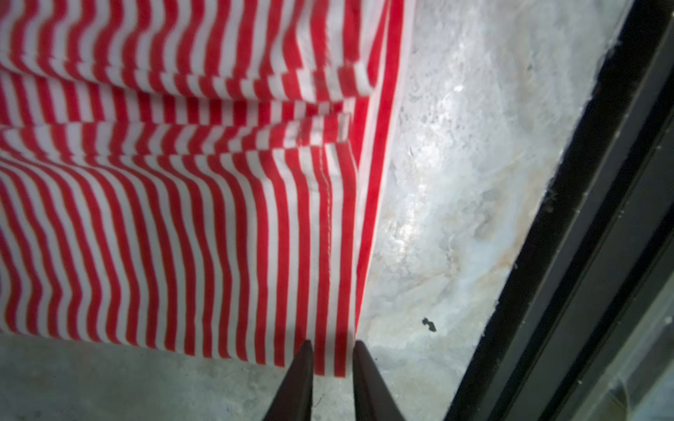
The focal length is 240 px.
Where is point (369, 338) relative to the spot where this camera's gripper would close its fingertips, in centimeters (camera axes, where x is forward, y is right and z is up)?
(3.0, 1.9, -1.3)

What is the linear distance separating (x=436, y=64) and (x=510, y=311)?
116 millimetres

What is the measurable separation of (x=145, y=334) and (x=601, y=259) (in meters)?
0.224

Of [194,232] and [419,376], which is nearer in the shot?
[194,232]

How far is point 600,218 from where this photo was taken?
0.103m

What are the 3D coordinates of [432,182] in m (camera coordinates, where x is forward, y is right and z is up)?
(0.101, 0.042, 0.012)

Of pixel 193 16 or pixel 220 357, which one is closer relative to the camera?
pixel 193 16

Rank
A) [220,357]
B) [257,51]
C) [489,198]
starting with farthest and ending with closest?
[220,357], [489,198], [257,51]

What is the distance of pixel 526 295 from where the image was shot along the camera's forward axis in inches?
4.57

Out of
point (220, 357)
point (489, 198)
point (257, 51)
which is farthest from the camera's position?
point (220, 357)

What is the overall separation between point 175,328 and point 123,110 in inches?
3.80

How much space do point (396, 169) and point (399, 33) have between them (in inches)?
1.78

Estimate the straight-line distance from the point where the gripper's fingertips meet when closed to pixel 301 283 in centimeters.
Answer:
2.9

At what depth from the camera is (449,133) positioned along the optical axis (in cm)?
9.5

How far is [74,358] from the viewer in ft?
0.432

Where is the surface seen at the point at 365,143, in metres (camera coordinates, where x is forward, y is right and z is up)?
(0.092, 0.012, 0.025)

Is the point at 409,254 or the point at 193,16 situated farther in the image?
the point at 409,254

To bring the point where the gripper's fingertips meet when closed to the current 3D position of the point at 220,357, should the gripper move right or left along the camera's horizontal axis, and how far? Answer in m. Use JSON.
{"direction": "left", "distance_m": 0.059}

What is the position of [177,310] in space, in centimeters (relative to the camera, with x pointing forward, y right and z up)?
(11.7, -7.8, -4.6)

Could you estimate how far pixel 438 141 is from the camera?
0.315 ft

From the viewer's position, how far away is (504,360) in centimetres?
12.6

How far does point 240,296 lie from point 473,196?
11.5 centimetres

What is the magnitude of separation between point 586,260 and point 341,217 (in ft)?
0.382

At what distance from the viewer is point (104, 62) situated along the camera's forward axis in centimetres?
8.2

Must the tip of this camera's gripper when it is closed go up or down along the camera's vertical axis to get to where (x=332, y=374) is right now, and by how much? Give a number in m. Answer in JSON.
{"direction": "down", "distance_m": 0.027}

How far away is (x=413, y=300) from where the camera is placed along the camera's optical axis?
11.8 centimetres

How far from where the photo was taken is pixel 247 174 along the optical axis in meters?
0.094
